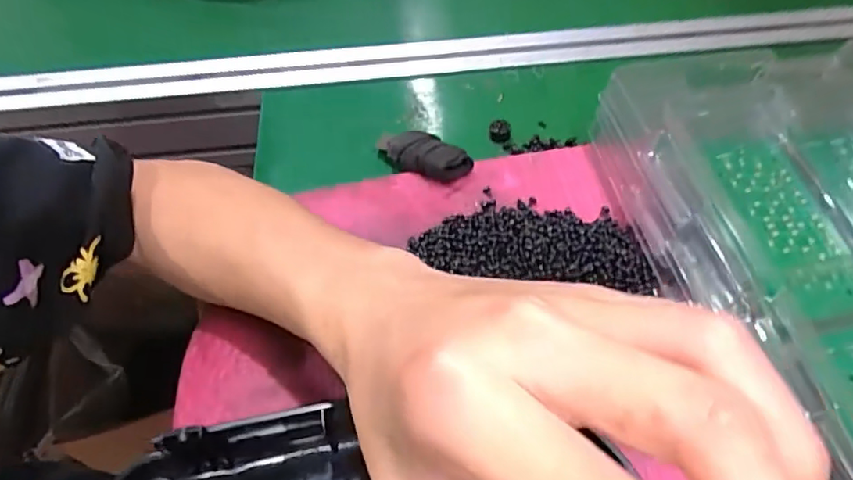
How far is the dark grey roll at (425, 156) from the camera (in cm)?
37.2
